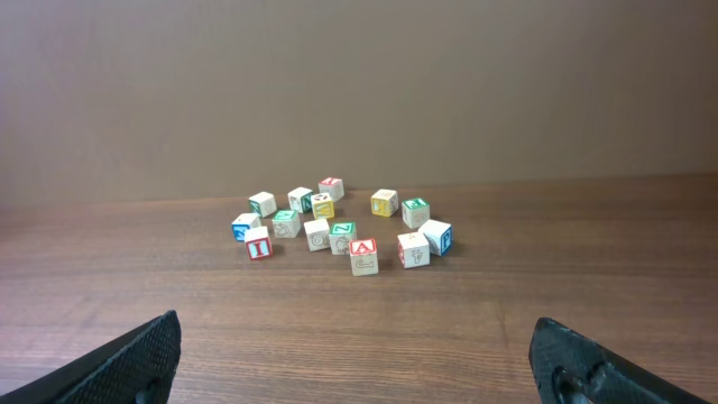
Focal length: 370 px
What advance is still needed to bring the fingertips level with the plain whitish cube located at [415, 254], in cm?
28.2 centimeters
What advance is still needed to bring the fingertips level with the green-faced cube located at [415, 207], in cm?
37.8 centimeters
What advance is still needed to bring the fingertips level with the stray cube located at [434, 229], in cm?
31.5 centimeters
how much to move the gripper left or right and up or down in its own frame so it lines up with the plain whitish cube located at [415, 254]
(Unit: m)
0.067 meters to the right, 0.157 meters down
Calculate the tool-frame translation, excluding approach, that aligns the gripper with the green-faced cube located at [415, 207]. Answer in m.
0.080 meters to the right, 0.142 meters down
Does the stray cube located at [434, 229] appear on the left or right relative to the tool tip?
Right
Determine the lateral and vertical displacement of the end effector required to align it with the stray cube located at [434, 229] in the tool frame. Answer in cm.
9.4 centimeters to the right, 14.2 centimeters down
